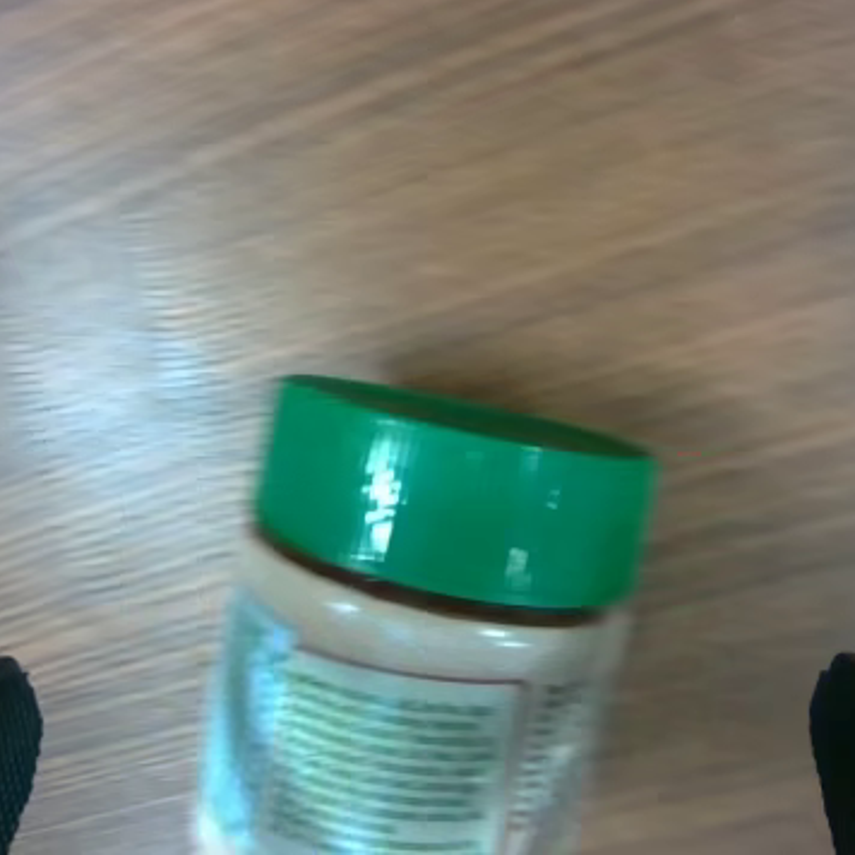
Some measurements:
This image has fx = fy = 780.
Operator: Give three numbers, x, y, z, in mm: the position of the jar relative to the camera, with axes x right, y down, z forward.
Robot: (1, 22, 116)
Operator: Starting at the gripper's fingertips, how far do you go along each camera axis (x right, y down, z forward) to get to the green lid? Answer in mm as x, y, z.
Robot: (7, -22, 21)
